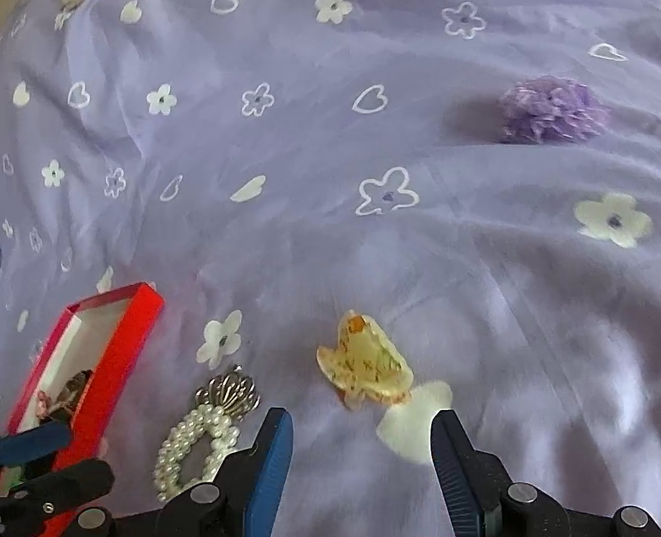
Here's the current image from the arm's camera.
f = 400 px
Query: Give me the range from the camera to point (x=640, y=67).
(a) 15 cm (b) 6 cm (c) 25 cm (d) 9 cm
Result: c
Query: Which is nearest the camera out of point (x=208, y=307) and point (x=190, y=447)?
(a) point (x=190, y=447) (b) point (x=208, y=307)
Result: a
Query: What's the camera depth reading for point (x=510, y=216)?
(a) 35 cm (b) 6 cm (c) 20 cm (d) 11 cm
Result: c
